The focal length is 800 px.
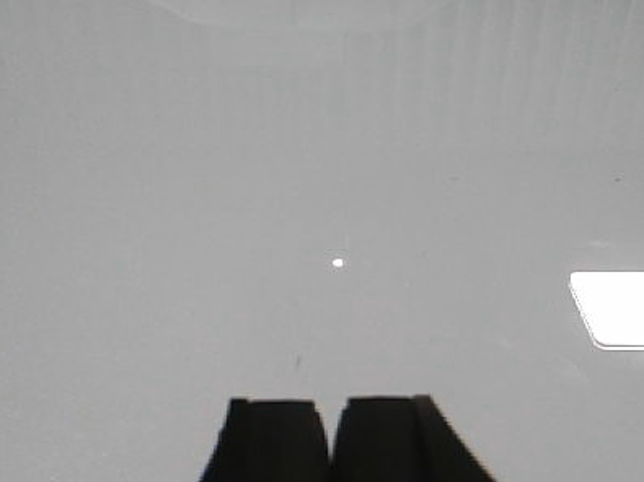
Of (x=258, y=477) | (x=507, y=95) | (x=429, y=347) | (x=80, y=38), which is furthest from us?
(x=80, y=38)

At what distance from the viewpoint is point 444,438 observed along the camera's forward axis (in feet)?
0.326

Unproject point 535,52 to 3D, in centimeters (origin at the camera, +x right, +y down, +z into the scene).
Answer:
(17.5, -15.4, 66.2)

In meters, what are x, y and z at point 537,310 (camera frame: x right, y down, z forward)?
(0.102, 0.033, 0.383)

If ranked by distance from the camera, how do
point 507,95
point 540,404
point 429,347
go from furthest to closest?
point 507,95, point 429,347, point 540,404

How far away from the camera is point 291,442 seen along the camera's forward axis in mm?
101

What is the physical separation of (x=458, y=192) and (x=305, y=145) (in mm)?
107

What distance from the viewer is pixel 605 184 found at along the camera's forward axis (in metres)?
0.483

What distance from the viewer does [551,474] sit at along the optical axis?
302 millimetres

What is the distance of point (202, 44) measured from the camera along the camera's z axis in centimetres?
66.5

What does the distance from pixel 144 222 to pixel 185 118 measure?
0.434 feet

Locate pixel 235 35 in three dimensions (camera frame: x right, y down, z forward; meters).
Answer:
(-0.074, -0.176, 0.684)

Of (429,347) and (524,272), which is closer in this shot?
(429,347)

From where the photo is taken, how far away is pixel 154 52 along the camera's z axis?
0.649 metres

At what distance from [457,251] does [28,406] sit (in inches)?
8.71

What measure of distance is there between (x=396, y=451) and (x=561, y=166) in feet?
1.417

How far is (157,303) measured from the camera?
382 millimetres

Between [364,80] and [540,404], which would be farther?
[364,80]

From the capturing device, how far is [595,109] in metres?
0.570

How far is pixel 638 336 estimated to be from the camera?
36.9cm

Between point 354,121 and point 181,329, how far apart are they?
23.7cm

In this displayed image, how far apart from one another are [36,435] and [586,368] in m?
0.229

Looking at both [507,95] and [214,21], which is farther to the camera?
[214,21]
